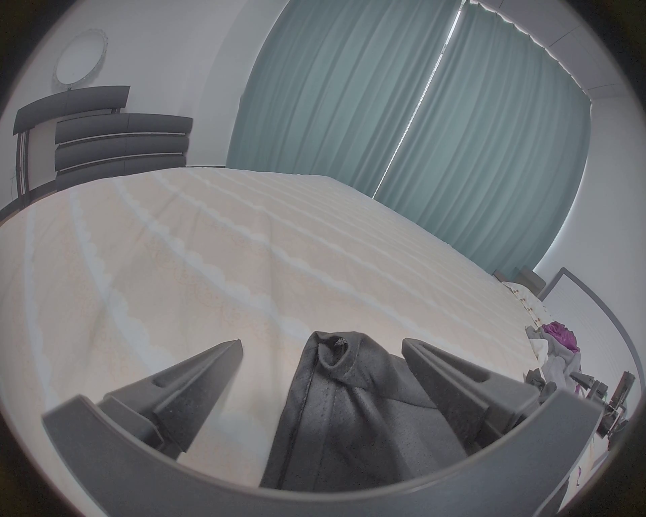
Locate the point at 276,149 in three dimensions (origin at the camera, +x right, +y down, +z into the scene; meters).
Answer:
(-0.436, -1.029, 1.472)

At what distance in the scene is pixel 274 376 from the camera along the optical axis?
0.297ft

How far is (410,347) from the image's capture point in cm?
8.5

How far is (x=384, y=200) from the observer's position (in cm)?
130.9

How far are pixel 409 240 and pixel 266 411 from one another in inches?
22.12

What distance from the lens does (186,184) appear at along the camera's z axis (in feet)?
0.81

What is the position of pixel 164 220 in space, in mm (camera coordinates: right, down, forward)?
(-183, -44, 156)

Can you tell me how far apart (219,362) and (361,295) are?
0.15 metres

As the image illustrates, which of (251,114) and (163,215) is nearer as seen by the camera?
(163,215)

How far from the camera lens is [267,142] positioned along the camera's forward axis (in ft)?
4.83

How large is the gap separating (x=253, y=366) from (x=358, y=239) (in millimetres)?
285

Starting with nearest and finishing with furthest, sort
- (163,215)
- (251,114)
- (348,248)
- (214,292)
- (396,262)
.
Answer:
(214,292), (163,215), (348,248), (396,262), (251,114)

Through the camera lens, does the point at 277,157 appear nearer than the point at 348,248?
No

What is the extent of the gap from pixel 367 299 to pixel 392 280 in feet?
0.27

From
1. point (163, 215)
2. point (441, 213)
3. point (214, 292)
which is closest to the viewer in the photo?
point (214, 292)

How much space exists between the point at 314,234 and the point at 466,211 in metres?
1.46

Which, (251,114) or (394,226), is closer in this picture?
(394,226)

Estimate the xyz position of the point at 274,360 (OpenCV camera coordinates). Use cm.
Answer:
(-3.1, 6.5, 9.9)

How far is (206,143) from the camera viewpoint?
4.467 ft

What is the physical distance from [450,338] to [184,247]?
0.33m

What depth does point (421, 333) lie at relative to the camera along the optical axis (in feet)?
0.57

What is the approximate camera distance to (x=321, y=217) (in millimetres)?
348

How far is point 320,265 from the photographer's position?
0.21m
